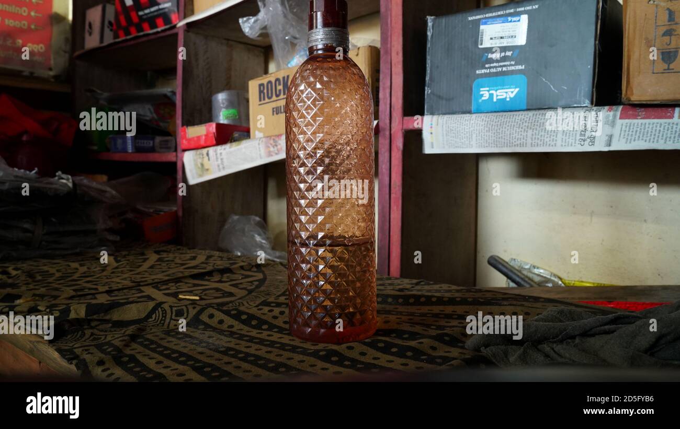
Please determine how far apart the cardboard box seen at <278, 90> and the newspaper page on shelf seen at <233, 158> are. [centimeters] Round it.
about 16 centimetres
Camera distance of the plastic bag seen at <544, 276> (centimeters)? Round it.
about 117 centimetres
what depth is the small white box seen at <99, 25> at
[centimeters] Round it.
about 172 centimetres
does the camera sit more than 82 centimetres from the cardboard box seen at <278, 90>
yes
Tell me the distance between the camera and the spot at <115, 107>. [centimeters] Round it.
about 173 centimetres
